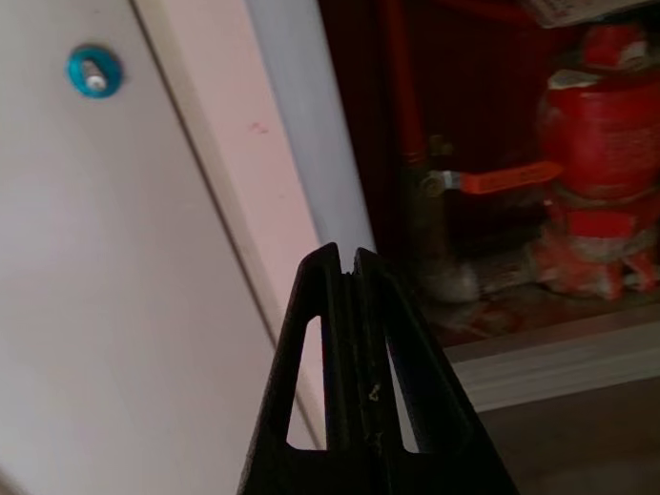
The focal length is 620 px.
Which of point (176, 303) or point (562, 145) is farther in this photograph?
point (176, 303)

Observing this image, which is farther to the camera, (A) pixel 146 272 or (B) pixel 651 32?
(A) pixel 146 272

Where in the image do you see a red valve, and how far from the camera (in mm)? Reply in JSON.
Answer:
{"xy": [611, 130], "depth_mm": 463}

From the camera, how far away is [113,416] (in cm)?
89.5

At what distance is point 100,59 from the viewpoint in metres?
0.568

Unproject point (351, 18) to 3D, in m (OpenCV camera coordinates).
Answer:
(0.016, -0.185, 0.513)

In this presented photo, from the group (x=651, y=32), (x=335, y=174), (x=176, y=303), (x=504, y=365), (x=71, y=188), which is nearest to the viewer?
(x=335, y=174)

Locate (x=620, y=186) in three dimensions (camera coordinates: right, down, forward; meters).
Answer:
(0.227, -0.048, 0.503)

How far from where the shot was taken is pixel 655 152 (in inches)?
18.57

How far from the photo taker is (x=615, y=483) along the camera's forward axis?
2.290 ft

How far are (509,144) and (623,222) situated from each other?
13.3 centimetres

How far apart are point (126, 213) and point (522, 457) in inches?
19.80

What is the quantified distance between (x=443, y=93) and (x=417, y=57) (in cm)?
4.4

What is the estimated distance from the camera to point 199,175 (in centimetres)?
66.1

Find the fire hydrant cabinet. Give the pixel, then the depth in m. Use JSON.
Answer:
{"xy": [306, 120], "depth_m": 0.380}

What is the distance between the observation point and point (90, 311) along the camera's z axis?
2.510ft

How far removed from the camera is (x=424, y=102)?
575 mm

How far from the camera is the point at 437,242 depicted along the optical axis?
0.560 m

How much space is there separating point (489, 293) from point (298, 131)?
0.997 feet
